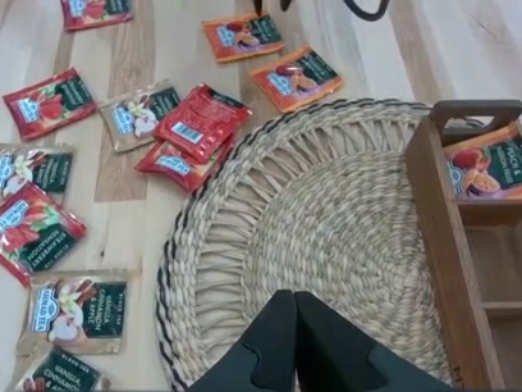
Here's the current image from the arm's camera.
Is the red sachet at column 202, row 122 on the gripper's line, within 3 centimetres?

no

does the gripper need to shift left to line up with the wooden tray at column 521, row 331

no

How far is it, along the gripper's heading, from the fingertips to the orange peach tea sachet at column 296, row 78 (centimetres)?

35.7

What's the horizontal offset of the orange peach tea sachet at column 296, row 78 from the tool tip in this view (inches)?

right by 1.2

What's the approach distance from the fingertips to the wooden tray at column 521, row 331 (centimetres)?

16.0

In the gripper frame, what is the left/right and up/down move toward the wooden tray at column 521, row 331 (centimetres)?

right by 18.3, down by 11.5

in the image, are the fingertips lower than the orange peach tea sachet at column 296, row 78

yes

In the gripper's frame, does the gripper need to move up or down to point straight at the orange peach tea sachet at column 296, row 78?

up

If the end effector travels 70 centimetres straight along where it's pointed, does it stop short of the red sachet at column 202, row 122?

no

